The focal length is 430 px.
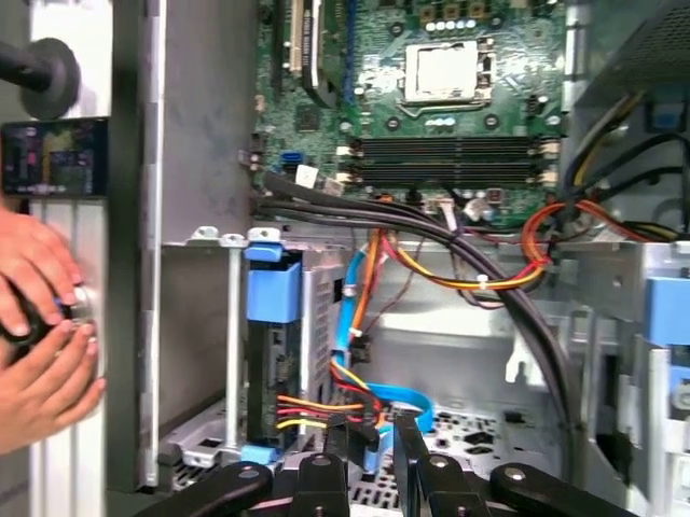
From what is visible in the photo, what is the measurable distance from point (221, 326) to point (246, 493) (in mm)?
254

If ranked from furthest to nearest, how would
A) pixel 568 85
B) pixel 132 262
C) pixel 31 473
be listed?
pixel 31 473 → pixel 568 85 → pixel 132 262

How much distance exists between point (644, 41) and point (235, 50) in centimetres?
27.9

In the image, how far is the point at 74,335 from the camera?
0.427m

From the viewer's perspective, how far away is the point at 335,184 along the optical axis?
0.298 m

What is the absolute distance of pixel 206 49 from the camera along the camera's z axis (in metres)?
0.303

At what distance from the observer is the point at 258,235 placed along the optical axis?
0.220m

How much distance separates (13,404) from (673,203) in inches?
23.44

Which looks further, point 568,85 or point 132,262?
point 568,85

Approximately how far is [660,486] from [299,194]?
0.238 meters

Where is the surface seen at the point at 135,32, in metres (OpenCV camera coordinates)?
(-0.107, -0.118, 0.215)

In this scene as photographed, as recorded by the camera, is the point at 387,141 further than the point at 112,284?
Yes

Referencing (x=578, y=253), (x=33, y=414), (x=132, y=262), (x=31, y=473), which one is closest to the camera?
(x=132, y=262)

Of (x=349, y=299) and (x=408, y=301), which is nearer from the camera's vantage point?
(x=349, y=299)

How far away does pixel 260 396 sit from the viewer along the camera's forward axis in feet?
0.742

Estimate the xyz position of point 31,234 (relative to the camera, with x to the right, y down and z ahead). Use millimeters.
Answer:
(-317, -30, 426)

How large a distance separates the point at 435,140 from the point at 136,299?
240 millimetres

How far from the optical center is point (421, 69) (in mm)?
334

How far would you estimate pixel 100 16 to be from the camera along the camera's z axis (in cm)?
42.7

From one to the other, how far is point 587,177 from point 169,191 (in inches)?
11.48

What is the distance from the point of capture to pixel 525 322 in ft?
0.787

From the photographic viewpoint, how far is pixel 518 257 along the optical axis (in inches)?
13.17

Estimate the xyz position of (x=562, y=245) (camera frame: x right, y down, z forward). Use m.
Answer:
(0.144, -0.012, 0.281)
